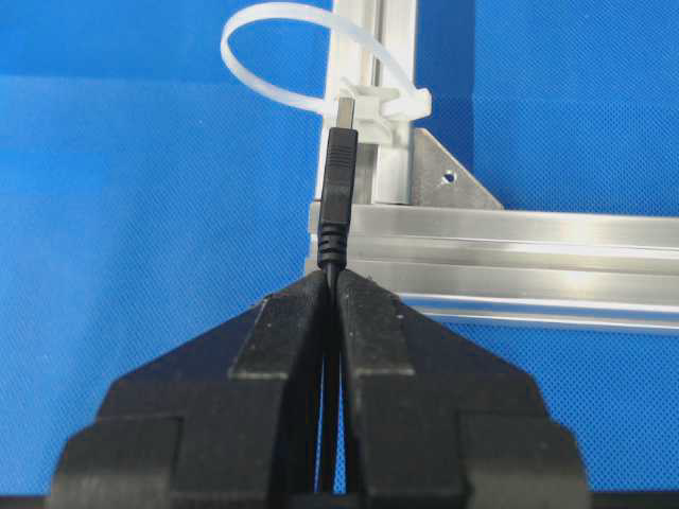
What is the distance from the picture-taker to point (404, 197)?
21.4 centimetres

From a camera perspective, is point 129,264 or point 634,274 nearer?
point 634,274

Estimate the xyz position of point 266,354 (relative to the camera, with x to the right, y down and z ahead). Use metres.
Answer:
(-0.009, 0.012, 0.092)

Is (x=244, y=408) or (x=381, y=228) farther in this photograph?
(x=381, y=228)

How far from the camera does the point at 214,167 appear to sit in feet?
0.833

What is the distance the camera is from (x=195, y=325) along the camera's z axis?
0.233 meters

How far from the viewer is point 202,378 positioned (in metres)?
0.082

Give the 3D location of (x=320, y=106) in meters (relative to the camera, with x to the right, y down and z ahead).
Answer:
(-0.005, -0.050, 0.218)

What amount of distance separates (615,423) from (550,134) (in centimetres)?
10.4

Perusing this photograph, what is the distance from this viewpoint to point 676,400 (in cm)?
21.2

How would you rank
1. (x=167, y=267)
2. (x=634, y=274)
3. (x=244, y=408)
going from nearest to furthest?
(x=244, y=408)
(x=634, y=274)
(x=167, y=267)

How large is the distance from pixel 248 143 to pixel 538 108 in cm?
10.8

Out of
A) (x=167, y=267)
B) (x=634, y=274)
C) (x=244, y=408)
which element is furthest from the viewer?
(x=167, y=267)

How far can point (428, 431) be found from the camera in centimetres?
7.2

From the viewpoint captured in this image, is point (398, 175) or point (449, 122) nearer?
point (398, 175)

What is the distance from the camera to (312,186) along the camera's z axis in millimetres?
249

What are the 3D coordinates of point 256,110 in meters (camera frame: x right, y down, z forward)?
(-0.030, -0.058, 0.261)

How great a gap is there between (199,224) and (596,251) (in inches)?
5.24

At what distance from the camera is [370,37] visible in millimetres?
186

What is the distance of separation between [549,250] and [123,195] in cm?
15.0

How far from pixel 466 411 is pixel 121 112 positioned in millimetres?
226

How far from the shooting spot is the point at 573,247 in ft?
0.680

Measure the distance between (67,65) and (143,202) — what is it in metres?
0.072
